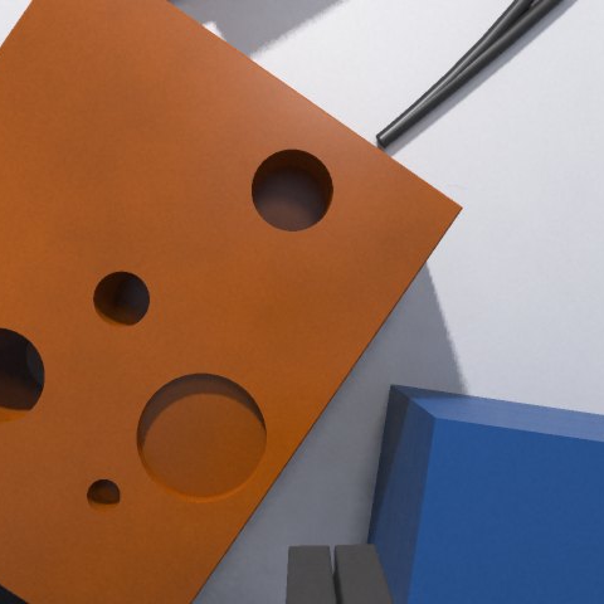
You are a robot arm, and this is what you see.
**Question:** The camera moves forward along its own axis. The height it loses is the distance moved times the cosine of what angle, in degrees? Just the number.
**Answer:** 3

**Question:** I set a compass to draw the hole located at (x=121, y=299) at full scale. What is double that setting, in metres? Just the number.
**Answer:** 0.014

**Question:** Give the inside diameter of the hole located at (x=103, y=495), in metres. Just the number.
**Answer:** 0.008

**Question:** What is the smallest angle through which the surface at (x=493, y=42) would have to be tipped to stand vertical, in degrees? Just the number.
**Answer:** 88

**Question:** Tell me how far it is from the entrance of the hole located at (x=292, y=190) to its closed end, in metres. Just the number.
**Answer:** 0.024

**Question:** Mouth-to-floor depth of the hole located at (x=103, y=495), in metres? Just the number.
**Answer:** 0.010

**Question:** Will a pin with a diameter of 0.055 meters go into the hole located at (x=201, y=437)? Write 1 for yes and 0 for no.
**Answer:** 0

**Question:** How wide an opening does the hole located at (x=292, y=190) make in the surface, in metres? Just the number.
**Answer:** 0.021

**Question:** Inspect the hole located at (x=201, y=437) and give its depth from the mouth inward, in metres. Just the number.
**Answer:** 0.005

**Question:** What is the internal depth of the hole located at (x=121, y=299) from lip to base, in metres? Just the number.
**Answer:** 0.024

